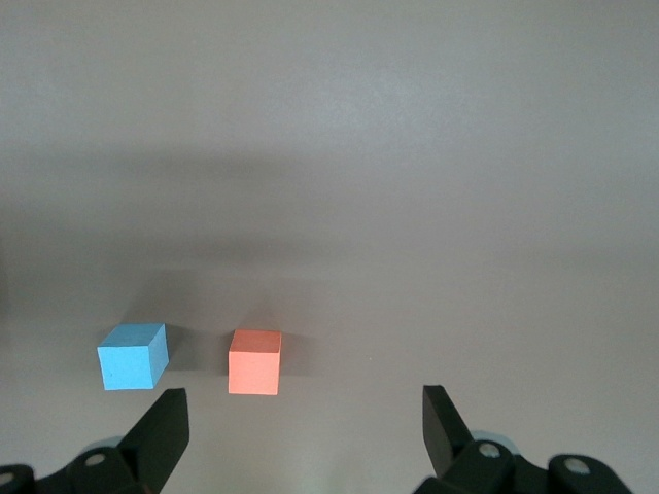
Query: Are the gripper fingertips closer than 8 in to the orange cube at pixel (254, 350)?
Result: No
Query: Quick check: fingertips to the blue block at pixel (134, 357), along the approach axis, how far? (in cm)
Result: 30.1
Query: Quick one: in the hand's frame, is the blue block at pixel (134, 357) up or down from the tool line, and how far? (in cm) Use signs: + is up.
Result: -10.6
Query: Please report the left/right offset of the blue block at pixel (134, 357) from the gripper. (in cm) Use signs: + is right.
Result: -22.2
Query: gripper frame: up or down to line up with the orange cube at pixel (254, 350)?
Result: down
